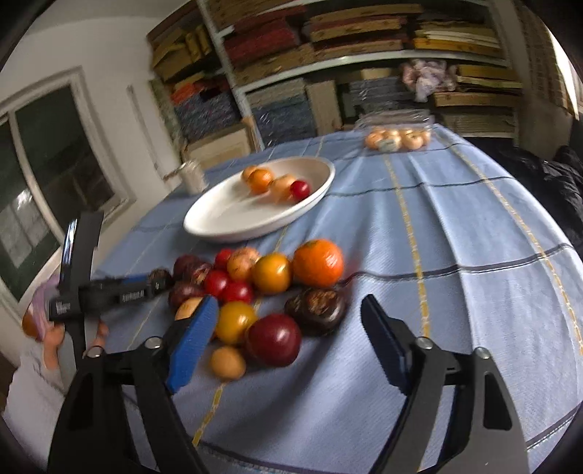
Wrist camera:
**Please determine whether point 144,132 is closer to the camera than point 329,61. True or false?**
false

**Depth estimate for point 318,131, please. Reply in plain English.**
Estimated at 1.31 metres.

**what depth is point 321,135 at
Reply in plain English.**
I'd estimate 1.32 metres.

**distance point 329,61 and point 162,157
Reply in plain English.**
approx 1.33 metres

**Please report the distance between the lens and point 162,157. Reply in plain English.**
Roughly 1.41 metres.

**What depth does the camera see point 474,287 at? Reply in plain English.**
0.14 metres, roughly.

